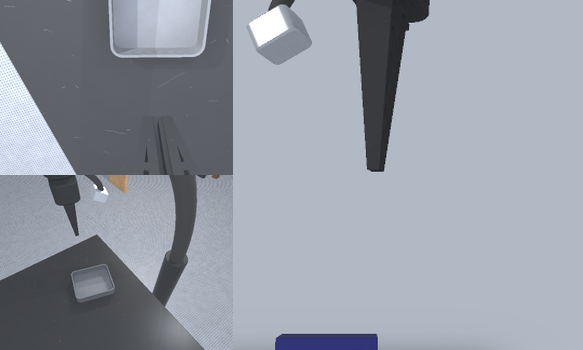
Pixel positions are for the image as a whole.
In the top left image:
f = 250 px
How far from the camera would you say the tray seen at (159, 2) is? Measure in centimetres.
around 30.3 centimetres
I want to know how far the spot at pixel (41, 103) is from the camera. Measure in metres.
around 0.383 metres
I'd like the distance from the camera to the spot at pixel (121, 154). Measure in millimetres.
around 424 millimetres
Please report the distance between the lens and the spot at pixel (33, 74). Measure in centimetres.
around 36.1 centimetres
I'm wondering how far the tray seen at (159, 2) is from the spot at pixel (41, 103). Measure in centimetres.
around 22.2 centimetres
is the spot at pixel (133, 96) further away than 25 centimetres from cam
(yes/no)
yes
